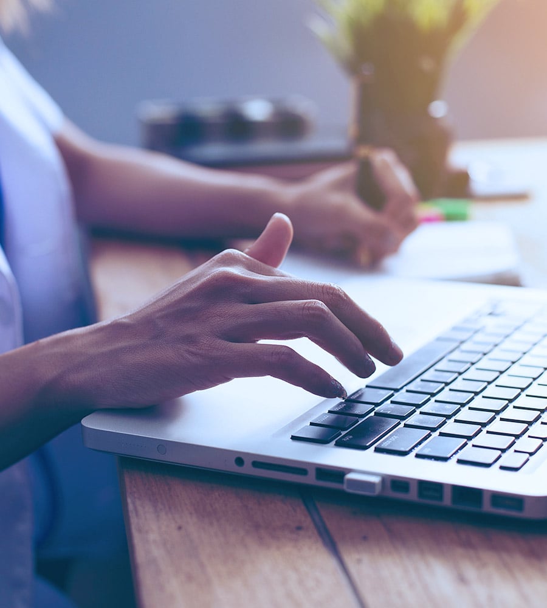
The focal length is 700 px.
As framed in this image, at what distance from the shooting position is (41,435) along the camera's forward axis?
0.48 m

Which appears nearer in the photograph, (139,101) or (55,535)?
(55,535)

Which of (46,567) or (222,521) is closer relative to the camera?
(222,521)

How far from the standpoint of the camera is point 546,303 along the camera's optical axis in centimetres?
59

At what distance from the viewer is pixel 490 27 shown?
2.21m

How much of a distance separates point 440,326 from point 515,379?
0.13m

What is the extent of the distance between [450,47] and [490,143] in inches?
20.4

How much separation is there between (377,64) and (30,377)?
0.86 meters

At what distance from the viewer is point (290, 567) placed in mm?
323

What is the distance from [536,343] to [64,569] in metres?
0.75

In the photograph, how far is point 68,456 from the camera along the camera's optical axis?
89 centimetres

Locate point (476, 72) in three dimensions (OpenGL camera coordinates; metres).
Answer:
(0.66, 0.75, -2.25)

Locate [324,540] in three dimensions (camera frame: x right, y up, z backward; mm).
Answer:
(25, -116, -341)

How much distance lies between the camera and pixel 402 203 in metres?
0.83

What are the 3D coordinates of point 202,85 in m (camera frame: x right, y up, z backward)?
(-0.22, 0.68, -2.16)

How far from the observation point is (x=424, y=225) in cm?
97

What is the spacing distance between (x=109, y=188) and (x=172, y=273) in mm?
270

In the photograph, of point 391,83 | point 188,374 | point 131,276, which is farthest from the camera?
point 391,83

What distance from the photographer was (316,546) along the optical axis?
337 millimetres

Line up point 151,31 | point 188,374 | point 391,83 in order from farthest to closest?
point 151,31, point 391,83, point 188,374

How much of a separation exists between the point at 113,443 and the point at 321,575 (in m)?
0.16

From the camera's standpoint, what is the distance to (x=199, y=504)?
14.8 inches

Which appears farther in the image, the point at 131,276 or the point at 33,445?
the point at 131,276
